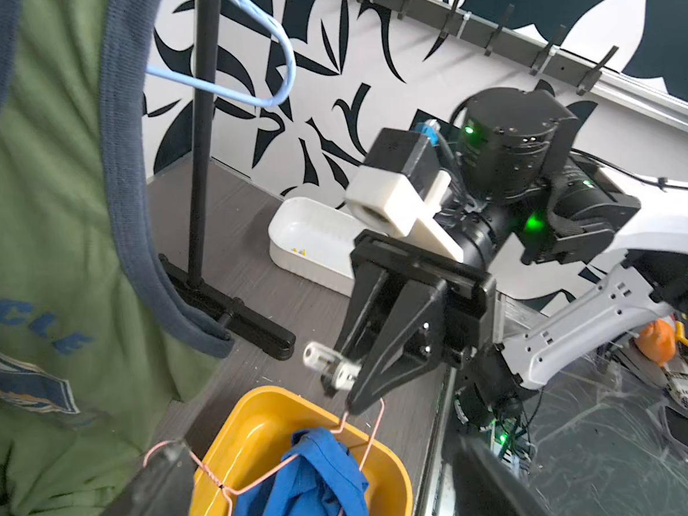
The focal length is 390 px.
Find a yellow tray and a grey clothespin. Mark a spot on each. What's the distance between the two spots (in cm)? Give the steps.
Yellow tray: at (254, 426), depth ~ 54.6 cm
Grey clothespin: at (327, 364), depth ~ 23.1 cm
Offset across the image ~ 19.8 cm
Depth offset = 54.6 - 23.1 = 31.5 cm
Distance = sqrt(offset across the image**2 + depth offset**2) = sqrt(19.8**2 + 31.5**2) = 37.2 cm
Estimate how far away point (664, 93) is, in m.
0.57
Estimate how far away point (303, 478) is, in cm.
48.4
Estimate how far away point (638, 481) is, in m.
0.64
